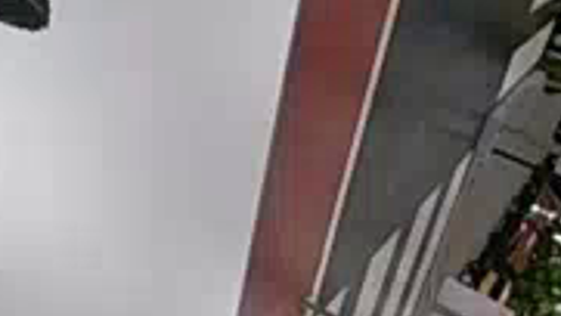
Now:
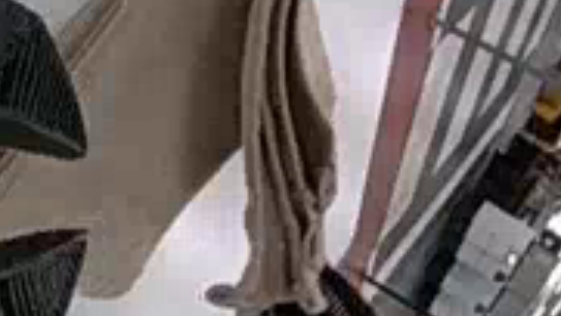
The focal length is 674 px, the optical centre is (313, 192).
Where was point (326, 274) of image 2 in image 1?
out of view
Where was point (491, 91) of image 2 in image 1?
out of view
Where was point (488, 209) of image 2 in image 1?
out of view
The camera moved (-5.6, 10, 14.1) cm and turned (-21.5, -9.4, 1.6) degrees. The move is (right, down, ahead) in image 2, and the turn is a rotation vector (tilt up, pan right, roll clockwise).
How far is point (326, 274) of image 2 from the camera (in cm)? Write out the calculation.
In image 1: out of view, so can't triangulate
Depth by eye ≈ 35.9 cm
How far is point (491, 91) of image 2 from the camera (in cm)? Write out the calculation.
In image 1: out of view, so can't triangulate
Depth by eye ≈ 649.9 cm
